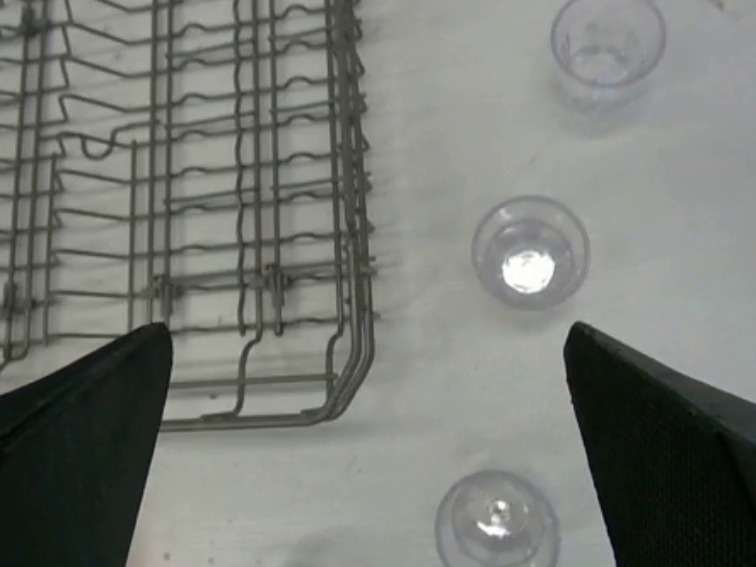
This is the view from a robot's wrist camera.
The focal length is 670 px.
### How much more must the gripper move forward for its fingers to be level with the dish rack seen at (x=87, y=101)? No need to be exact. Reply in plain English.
The remaining forward travel before the fingers are even with the dish rack is 32 cm.

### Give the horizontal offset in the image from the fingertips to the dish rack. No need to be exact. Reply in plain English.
With respect to the gripper tips, the lateral displacement of the dish rack is 21 cm to the left.

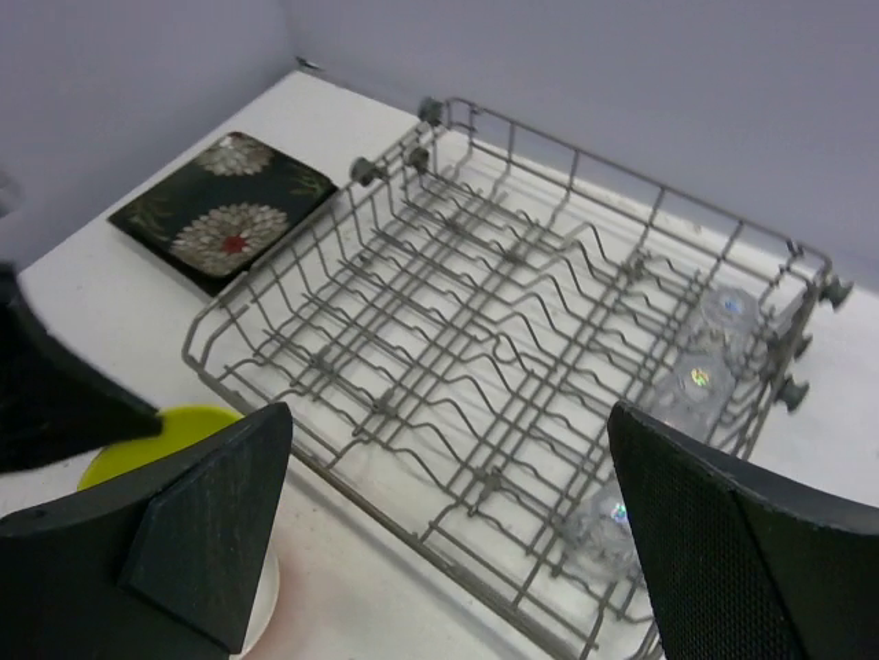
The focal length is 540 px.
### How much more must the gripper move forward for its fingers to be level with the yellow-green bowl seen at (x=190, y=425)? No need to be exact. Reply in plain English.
The remaining forward travel before the fingers are even with the yellow-green bowl seen at (x=190, y=425) is 9 cm.

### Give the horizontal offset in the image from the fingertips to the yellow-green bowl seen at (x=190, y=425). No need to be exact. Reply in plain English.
With respect to the gripper tips, the lateral displacement of the yellow-green bowl seen at (x=190, y=425) is 16 cm to the left.

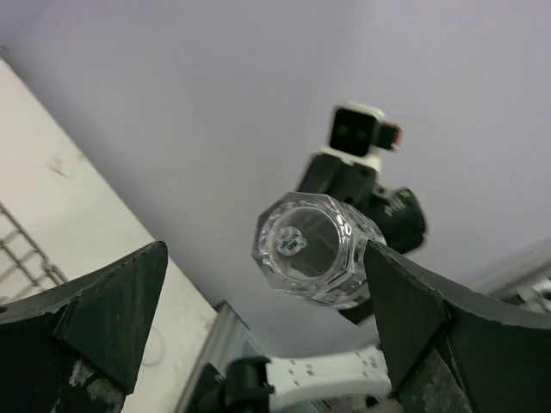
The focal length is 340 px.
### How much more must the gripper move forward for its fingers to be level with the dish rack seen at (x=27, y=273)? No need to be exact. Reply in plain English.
The remaining forward travel before the fingers are even with the dish rack is 15 cm.

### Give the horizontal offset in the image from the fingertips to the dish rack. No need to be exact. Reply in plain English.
With respect to the gripper tips, the lateral displacement of the dish rack is 33 cm to the left.

